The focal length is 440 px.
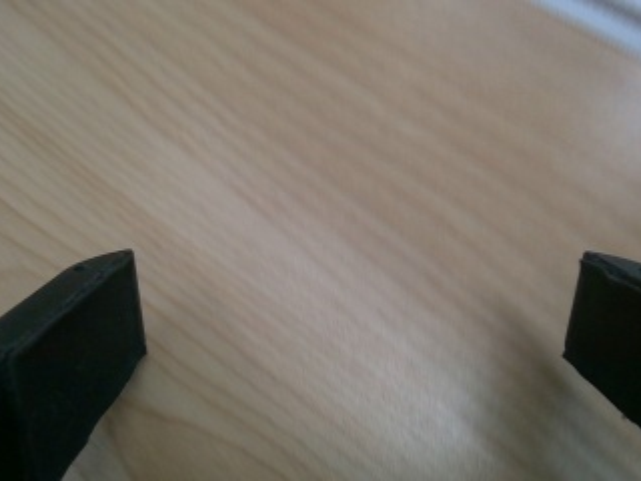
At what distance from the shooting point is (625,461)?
3.71 inches

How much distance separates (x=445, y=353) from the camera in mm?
102

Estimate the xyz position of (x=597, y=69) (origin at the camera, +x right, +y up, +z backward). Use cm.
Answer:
(9.6, 5.9, -15.1)

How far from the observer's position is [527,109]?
140 mm

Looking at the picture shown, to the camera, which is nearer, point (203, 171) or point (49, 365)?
point (49, 365)

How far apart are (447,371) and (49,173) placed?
11.5 cm

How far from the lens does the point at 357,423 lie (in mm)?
94

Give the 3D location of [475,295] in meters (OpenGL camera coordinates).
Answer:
(0.039, -0.014, -0.109)

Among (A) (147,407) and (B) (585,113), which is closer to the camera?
(A) (147,407)

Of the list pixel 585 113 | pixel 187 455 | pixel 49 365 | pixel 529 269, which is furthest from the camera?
pixel 585 113

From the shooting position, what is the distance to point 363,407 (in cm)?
9.6

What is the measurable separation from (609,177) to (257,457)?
12.4 cm

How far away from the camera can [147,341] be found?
0.325 ft

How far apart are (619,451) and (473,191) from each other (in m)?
0.070

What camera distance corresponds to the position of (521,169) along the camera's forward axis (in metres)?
0.128

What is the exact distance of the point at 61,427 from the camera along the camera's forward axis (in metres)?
0.062

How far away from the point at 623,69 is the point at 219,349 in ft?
0.532

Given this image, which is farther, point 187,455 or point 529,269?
point 529,269

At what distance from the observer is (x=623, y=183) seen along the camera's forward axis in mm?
128

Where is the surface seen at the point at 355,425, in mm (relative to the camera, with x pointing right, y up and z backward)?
(8, -40, -94)

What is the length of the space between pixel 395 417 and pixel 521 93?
111 millimetres

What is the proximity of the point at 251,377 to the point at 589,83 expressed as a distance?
0.472 ft

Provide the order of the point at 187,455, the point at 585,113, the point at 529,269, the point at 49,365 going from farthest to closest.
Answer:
the point at 585,113
the point at 529,269
the point at 187,455
the point at 49,365
